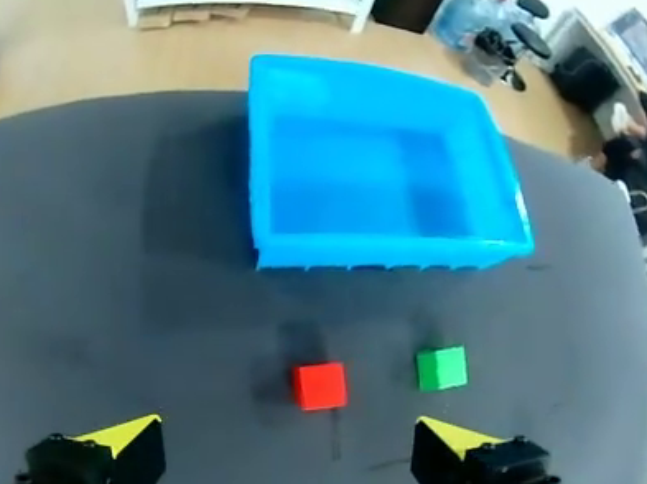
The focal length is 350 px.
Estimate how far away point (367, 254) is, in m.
0.233
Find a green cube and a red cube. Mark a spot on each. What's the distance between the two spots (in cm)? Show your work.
Green cube: at (442, 366), depth: about 24.0 cm
Red cube: at (321, 387), depth: about 22.2 cm
Difference in the image plane: about 9.4 cm
Depth difference = 24.0 - 22.2 = 1.8 cm
Total distance = sqrt(difference in the image plane^2 + depth difference^2) = sqrt(9.4^2 + 1.8^2) = 9.6 cm
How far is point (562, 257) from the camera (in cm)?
33.1
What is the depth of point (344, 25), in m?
1.332
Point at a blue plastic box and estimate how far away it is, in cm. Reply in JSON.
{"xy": [382, 165], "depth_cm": 29.8}
